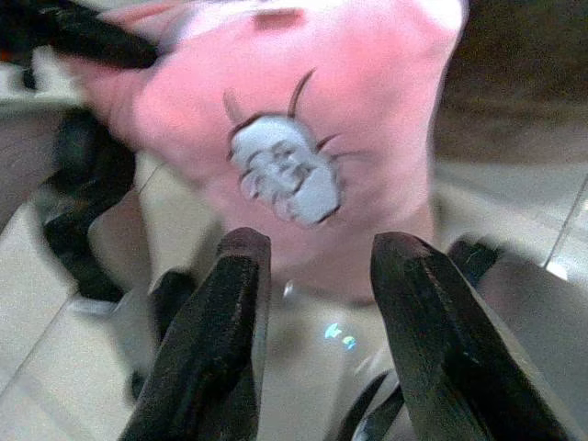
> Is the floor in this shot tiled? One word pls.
Yes
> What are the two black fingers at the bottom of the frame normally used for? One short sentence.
They're gripper fingers, used to grasp and hold objects.
> Of pixel (339, 198) and pixel (259, 37), which is a longer way from the camera? Return JSON.
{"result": "pixel (339, 198)"}
> Tell me if pixel (258, 102) is nearer to the camera than 0.5 m. Return JSON.
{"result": true}
> Say which is nearer to the lens: pixel (247, 83) or pixel (285, 221). Return JSON.
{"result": "pixel (247, 83)"}
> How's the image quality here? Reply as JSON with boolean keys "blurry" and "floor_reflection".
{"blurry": true, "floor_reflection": true}
> How far away does the pillow located at (294, 139) sit from the point where this was shot? (Unit: m) Return JSON.
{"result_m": 0.218}
